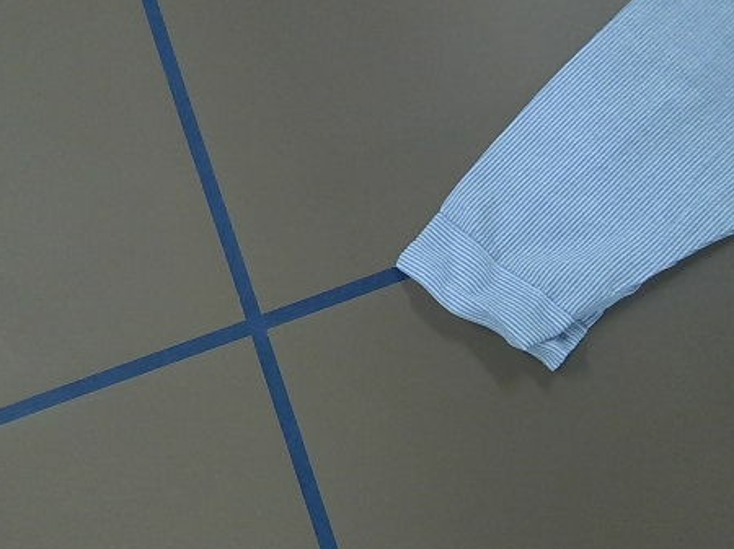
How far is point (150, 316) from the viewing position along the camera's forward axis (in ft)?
1.53

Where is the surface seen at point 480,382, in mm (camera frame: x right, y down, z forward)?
(67, 64, 448)

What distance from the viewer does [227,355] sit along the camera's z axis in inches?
18.06

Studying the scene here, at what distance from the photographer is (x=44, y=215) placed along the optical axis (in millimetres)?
483

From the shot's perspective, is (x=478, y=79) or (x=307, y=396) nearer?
(x=307, y=396)

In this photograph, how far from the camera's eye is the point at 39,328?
18.44 inches

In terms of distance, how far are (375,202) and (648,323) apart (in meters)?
0.18

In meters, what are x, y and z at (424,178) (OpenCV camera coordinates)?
(0.036, -0.060, 0.475)

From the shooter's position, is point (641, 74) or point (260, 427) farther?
point (641, 74)

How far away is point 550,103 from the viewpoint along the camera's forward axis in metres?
0.48

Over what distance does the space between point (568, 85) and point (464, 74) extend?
0.07m

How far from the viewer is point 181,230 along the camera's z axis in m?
0.48

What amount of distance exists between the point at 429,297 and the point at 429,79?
141mm

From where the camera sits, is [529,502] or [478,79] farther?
[478,79]

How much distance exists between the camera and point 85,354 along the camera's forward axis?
464mm

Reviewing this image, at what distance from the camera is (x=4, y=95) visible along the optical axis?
50.1cm

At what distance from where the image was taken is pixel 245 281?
0.47 metres

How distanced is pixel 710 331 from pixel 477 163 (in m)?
0.17

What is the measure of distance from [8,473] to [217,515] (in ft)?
0.43

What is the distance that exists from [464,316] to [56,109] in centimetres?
29.6

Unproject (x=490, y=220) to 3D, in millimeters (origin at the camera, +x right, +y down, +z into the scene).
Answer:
(75, -33, 464)
